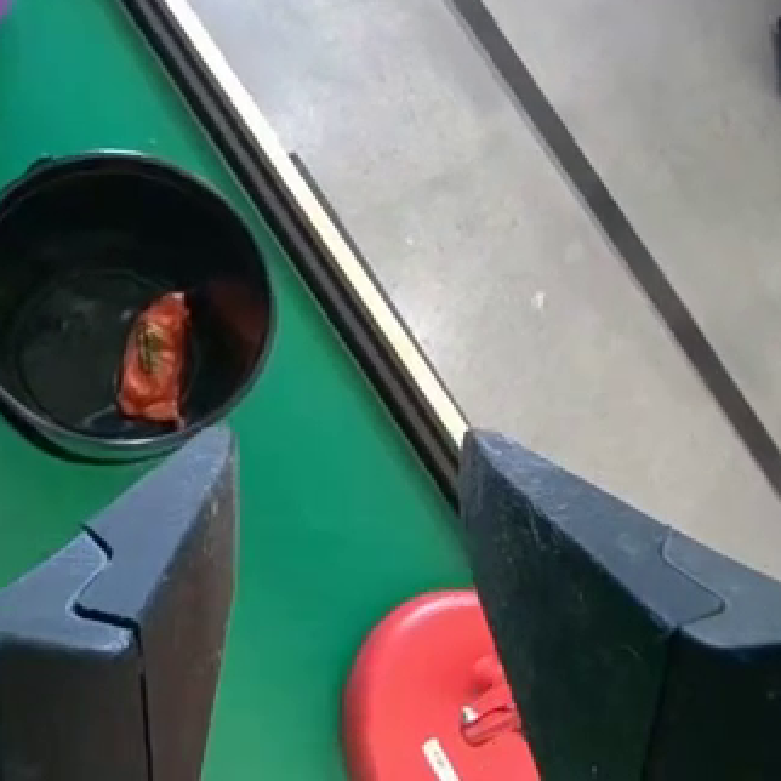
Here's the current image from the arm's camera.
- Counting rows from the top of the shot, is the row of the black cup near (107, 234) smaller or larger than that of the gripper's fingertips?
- smaller
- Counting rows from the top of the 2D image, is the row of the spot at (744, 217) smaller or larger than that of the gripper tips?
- smaller
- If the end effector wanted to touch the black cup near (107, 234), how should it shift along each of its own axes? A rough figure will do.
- left: 12 cm; down: 5 cm; forward: 35 cm
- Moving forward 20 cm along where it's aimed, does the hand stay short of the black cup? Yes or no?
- yes
